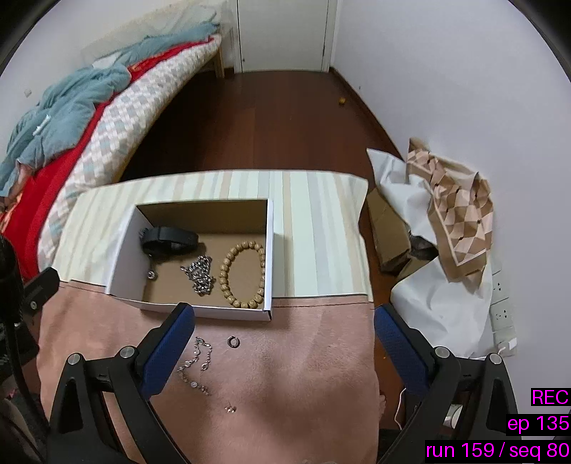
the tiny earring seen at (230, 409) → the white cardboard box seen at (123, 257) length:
20.7 cm
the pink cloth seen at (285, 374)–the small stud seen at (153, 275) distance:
20.3 cm
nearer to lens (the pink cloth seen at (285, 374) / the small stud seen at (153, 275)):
the pink cloth
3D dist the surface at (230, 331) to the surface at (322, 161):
92.3 cm
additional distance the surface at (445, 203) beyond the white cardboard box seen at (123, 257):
35.2 cm
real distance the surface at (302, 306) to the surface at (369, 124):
135.0 cm
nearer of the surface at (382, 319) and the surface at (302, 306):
the surface at (382, 319)
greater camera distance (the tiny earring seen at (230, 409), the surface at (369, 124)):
the surface at (369, 124)
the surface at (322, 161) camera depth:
97.8 cm
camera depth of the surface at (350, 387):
19.9 cm
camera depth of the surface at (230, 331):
22.8 cm
